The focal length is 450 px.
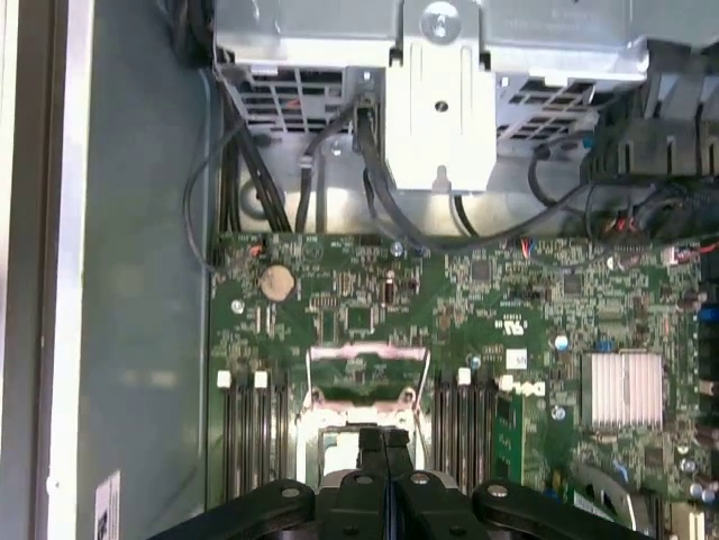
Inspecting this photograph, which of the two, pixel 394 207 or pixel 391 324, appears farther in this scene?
pixel 391 324

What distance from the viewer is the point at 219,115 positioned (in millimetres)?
268

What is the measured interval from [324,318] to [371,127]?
115 mm

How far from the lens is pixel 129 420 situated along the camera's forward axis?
0.551 ft

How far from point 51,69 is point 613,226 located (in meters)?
0.286

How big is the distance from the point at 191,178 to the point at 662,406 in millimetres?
308

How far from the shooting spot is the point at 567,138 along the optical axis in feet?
0.874

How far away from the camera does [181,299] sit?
225 mm

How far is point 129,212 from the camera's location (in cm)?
16.7

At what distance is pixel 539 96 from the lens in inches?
8.63

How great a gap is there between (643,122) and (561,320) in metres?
0.121

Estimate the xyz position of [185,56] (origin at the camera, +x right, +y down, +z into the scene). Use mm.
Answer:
(-81, -103, 208)

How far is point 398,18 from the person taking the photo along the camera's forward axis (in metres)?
0.192

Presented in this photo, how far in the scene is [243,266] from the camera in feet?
0.871

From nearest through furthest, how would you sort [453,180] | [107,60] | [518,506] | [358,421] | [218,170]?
[518,506] → [107,60] → [453,180] → [358,421] → [218,170]

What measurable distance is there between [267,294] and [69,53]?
16.1 centimetres

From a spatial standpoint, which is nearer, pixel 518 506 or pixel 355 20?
pixel 518 506

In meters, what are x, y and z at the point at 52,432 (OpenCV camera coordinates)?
(-0.079, 0.041, 0.114)

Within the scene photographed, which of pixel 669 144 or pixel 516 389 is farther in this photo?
pixel 516 389

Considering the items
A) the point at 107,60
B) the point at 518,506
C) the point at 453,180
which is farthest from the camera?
the point at 453,180

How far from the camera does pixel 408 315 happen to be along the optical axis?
0.269m

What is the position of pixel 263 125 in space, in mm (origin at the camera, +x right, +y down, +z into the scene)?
(-55, -89, 264)

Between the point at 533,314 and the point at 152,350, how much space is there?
8.37 inches
